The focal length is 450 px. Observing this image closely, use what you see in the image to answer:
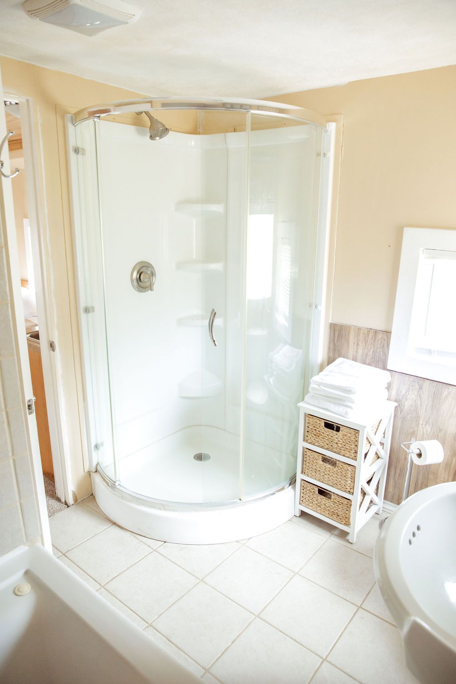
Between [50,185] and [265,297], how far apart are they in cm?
117

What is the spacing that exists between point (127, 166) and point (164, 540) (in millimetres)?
1940

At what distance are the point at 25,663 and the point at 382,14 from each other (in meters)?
2.29

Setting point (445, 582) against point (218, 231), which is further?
point (218, 231)

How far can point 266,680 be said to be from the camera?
5.35 feet

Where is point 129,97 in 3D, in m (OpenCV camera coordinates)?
(-0.54, -1.35, 2.49)

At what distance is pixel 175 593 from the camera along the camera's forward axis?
2.00 m

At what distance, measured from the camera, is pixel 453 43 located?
1.70 meters

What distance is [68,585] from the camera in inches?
54.5

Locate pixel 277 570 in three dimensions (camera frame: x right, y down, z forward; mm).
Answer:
(232, 1075, 2134)

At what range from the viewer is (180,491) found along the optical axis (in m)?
2.40

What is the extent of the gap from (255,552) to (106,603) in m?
1.08

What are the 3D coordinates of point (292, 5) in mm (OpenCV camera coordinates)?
(203, -1056, 1418)

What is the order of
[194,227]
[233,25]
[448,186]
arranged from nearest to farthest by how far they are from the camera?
[233,25] < [448,186] < [194,227]

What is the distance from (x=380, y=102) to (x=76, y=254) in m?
1.67

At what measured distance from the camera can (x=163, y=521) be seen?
224cm

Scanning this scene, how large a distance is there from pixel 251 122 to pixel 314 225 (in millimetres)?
664

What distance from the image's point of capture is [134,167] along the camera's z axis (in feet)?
7.98

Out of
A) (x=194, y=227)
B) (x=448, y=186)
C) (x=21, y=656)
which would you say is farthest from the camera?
(x=194, y=227)

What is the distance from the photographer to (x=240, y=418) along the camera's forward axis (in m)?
2.34

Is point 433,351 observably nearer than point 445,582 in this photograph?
No

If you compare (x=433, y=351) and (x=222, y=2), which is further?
(x=433, y=351)

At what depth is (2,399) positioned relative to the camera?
150cm
